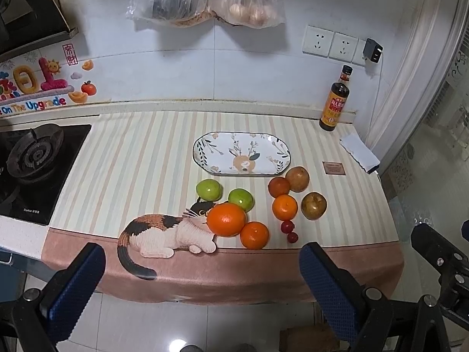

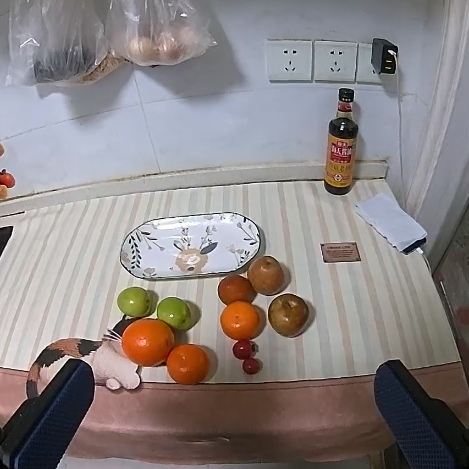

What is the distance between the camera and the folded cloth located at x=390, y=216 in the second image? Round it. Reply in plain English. Its depth is about 66 centimeters.
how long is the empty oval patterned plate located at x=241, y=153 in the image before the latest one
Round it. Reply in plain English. That's around 28 centimeters.
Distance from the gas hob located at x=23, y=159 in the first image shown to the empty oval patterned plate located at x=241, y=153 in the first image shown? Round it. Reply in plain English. approx 74 centimeters
